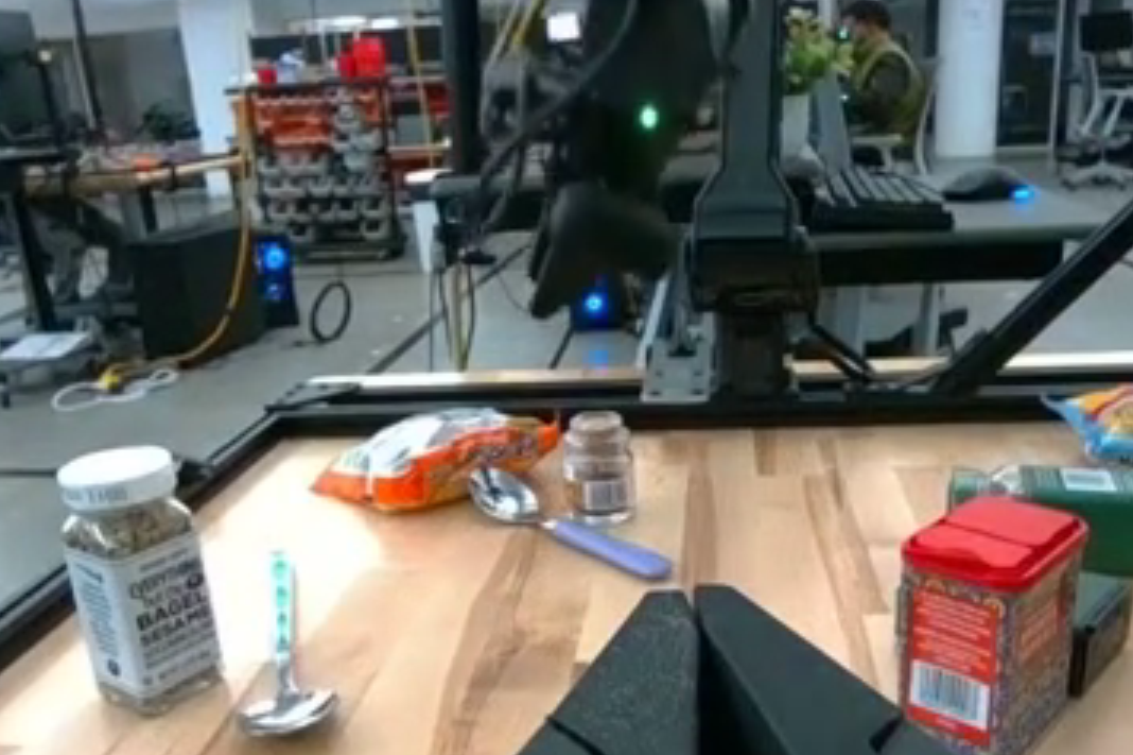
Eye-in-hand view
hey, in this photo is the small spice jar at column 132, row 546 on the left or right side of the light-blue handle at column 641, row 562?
Left.

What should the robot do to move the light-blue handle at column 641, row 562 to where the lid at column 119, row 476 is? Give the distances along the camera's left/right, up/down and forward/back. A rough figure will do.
Left: 9 in; up: 2 in; back: 5 in.

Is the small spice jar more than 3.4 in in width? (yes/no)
No.

